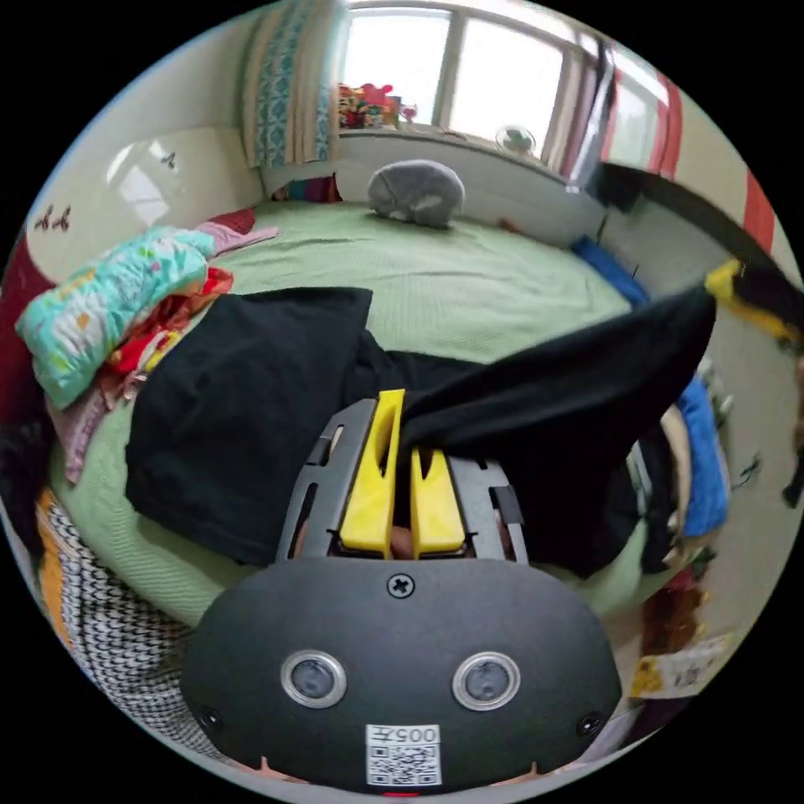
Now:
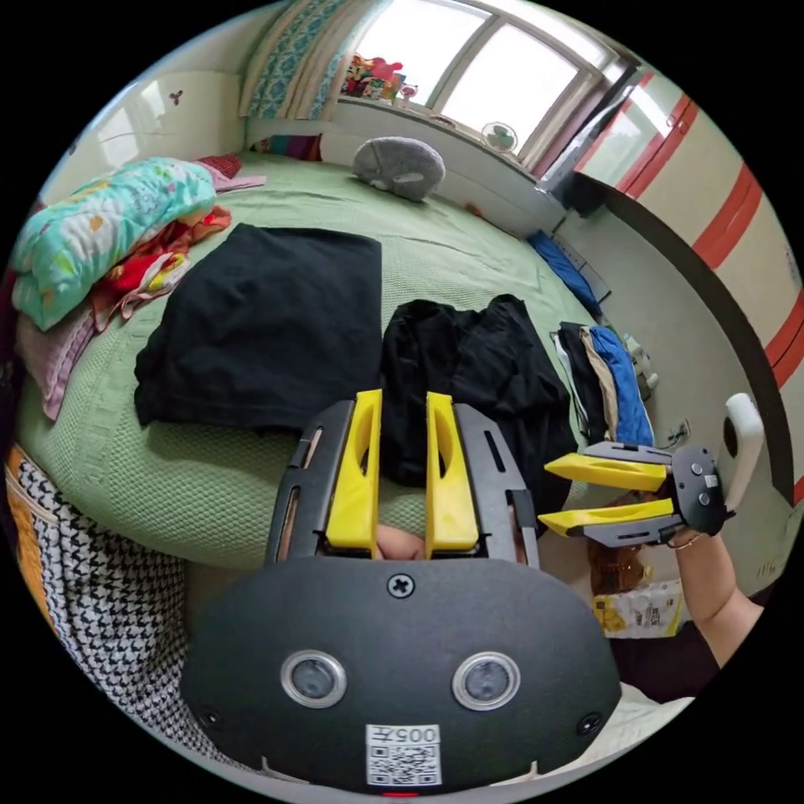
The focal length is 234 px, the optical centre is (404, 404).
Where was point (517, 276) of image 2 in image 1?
[561, 297]
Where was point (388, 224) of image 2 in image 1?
[401, 261]
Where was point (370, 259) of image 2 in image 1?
[351, 317]
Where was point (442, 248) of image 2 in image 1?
[464, 277]
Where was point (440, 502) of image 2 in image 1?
moved
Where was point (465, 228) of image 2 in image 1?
[497, 248]
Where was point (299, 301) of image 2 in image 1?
[249, 393]
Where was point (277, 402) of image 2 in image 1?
[215, 517]
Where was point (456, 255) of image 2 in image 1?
[482, 283]
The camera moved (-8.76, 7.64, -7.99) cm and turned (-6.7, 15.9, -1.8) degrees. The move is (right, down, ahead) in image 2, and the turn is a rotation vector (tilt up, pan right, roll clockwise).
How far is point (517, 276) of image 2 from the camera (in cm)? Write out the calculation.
Match in image 1: (561, 297)
Lens distortion: too large to triangulate
Estimated depth ~ 66.9 cm
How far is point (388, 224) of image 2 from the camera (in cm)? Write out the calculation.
Match in image 1: (401, 261)
Lens distortion: too large to triangulate
Estimated depth ~ 50.2 cm
